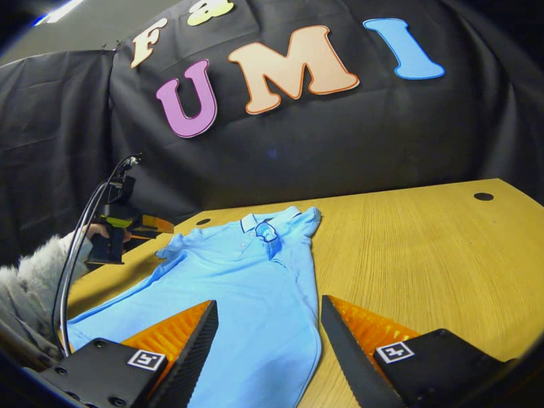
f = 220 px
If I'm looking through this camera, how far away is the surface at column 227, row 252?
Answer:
45.5 cm
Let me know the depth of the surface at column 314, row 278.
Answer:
28.8 cm
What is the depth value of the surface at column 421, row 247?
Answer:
27.9 cm
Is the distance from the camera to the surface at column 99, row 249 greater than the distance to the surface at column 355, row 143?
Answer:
no
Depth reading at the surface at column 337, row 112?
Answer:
54.5 cm
